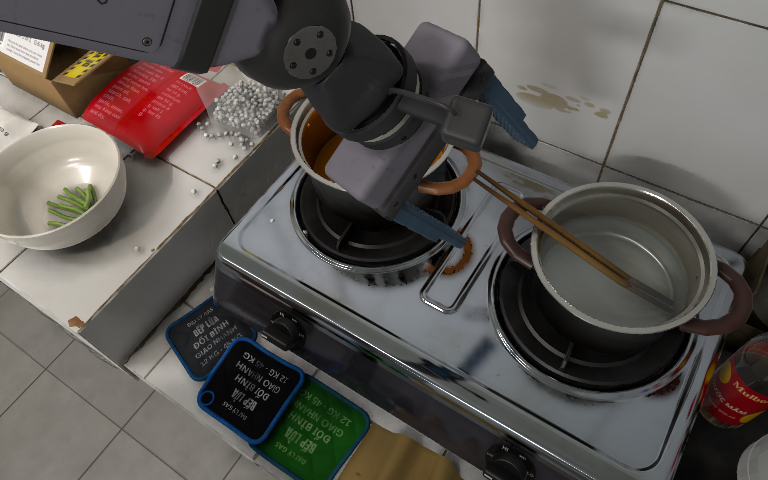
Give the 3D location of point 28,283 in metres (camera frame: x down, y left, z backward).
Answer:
(0.056, 0.458, -0.754)

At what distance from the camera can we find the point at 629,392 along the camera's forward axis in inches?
24.89

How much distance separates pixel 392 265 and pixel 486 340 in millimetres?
151

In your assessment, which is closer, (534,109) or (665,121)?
(665,121)

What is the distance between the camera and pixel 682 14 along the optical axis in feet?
1.91

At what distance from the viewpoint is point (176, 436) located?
4.720ft

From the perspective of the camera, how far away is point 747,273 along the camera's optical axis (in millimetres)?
701

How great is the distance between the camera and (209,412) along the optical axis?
749mm

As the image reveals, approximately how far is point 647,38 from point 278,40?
1.597ft

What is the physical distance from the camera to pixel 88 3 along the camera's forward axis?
23.4 centimetres

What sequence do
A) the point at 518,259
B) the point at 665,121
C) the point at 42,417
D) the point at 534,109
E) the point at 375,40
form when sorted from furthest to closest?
the point at 42,417
the point at 534,109
the point at 665,121
the point at 518,259
the point at 375,40

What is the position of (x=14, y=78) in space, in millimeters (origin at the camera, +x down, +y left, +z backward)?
(-260, 595, -942)

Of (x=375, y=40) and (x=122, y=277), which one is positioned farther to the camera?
(x=122, y=277)

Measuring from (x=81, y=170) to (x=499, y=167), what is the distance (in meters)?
0.59

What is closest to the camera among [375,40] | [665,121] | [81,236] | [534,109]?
[375,40]

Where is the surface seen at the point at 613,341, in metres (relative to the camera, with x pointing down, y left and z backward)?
(0.104, -0.235, -0.599)

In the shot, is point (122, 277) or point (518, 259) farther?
point (122, 277)

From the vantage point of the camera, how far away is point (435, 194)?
681 mm

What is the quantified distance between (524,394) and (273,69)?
477 mm

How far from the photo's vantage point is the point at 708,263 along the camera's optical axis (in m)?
0.59

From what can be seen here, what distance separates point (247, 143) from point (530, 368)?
506 mm

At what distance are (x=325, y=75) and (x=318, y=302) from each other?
17.26 inches

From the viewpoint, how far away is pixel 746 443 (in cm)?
68.2
